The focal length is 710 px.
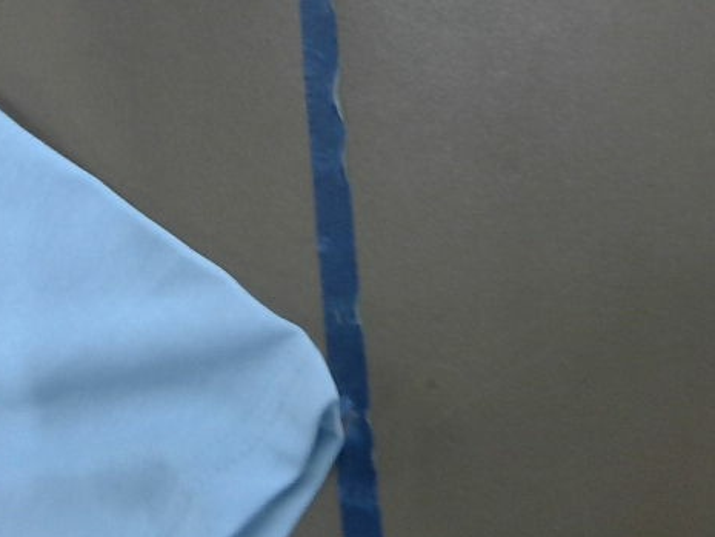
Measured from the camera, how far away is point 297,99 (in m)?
0.194

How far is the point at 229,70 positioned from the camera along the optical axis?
0.196 m

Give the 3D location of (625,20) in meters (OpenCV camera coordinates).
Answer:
(0.070, -0.065, 0.186)

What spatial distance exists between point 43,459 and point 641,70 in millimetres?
188

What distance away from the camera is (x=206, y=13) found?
0.650ft

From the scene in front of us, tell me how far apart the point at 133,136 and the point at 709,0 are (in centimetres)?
15.8

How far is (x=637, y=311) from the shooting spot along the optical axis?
18.0 cm

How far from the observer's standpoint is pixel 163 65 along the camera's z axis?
19.8 cm

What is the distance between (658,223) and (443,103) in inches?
2.45

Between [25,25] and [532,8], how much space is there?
0.146m

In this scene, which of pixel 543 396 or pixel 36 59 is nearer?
pixel 543 396

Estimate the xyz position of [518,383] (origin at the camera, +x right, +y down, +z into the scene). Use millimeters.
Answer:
(40, 29, 181)

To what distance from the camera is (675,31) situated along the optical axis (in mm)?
184

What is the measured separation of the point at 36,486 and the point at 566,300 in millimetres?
147

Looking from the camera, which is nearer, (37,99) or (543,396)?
(543,396)

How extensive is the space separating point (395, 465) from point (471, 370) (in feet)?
0.101

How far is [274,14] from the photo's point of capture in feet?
0.643

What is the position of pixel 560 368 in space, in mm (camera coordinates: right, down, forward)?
(50, 25, 181)

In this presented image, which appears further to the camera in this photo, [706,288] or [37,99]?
[37,99]

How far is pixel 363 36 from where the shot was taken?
0.632 feet

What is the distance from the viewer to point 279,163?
0.192 m
